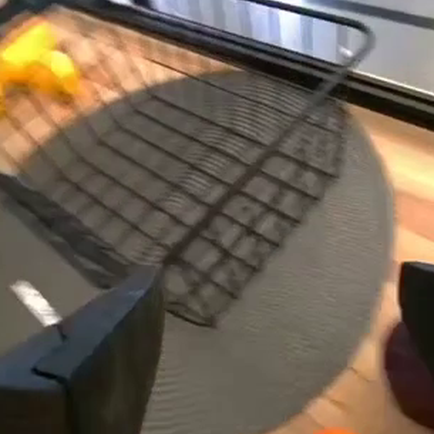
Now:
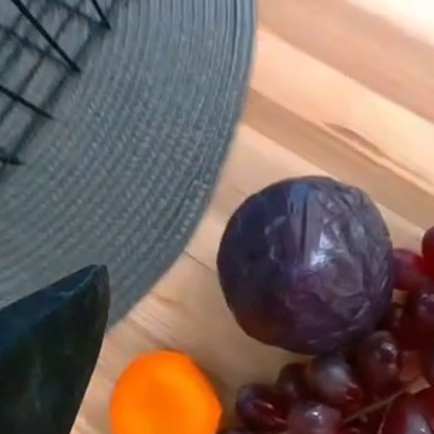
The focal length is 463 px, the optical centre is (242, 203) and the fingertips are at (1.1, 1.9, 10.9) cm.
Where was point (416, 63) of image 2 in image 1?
out of view
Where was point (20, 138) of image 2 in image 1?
[241, 282]
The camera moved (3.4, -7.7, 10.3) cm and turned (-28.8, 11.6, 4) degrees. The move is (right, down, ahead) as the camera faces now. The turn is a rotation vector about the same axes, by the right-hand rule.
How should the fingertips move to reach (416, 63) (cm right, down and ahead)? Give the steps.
Same point in image 1: out of view, so can't triangulate
Depth by eye ≈ 21.5 cm
Right of the camera = (x - centre x) * depth / focal length = (416 - 242) * 21.5 / 463 = 8.1 cm
Down from the camera = (y - centre y) * depth / focal length = (63 - 203) * 21.5 / 463 = -6.5 cm
From the fingertips = (right, down, depth) - fingertips = (8.1, -6.5, 21.5) - (1.1, 1.9, 10.9) = (7.0, -8.4, 10.6) cm
Between the fingers? no
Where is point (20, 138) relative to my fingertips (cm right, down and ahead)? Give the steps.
Same point in image 1: (241, 282)
Lens distortion: small
Without the rotation = (241, 282) rotated by (28.8, -11.6, -4) degrees = (139, 44)
Parallax in x = 139 - 20 = 119 px
Pixels from centre = 139 - 242 = -103 px
Depth = (focal length * move right - pixels from centre * move ahead) / parallax = (463 * 3.4 - (-103) * 10.3) / 119 = (1574.2 - (-1060.9)) / 119 = 2635.1 / 119 = 22.1 cm
Right of the camera = (x - centre x) * depth / focal length = (20 - 242) * 22.1 / 463 = -10.6 cm
Down from the camera = (y - centre y) * depth / focal length = (138 - 203) * 22.1 / 463 = -3.1 cm
From the fingertips = (right, down, depth) - fingertips = (-10.6, -3.1, 22.1) - (1.1, 1.9, 10.9) = (-11.7, -5.0, 11.2) cm
Between the fingers? no
